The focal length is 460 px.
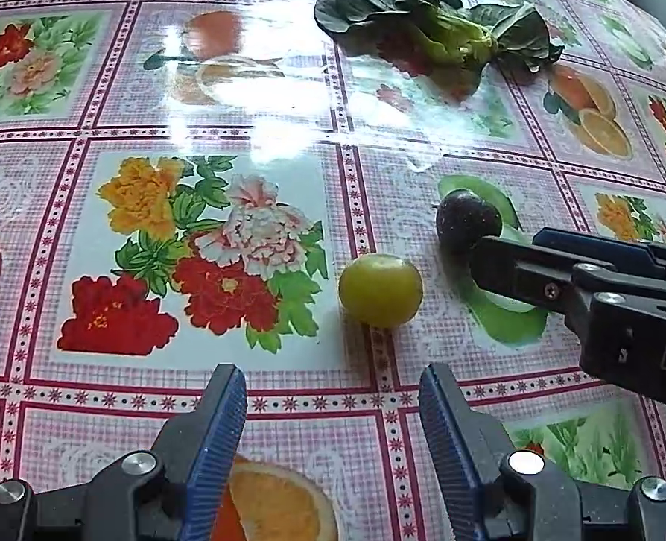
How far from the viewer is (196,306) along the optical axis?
0.496ft

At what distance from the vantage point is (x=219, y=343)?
0.478 ft

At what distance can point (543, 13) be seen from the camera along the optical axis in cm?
33.0

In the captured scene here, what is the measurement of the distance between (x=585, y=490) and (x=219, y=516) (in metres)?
0.10

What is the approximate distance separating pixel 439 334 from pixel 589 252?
71 mm

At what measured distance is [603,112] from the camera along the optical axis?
28.5 cm

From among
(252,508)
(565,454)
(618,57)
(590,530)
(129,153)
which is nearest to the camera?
(590,530)

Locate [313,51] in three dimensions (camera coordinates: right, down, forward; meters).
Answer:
(-0.011, -0.126, 0.243)

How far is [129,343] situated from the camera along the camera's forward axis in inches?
5.44

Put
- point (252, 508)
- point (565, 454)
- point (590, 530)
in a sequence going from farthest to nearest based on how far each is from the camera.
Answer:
point (565, 454)
point (252, 508)
point (590, 530)

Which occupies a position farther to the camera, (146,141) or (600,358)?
(146,141)

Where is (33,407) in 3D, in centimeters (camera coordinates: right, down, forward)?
(-9.5, 4.4, 11.8)

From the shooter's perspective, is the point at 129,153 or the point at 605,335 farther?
the point at 129,153

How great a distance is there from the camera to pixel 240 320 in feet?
0.50

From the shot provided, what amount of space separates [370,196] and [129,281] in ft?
0.34

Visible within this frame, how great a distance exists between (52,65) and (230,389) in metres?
0.22

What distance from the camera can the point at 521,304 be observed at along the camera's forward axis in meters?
0.18

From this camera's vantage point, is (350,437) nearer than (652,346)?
No

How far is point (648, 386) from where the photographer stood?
0.08m

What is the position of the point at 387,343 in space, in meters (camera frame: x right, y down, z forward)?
(0.019, 0.026, 0.158)

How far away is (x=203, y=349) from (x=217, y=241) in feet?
0.14

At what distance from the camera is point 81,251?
0.499ft

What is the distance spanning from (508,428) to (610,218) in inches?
5.85
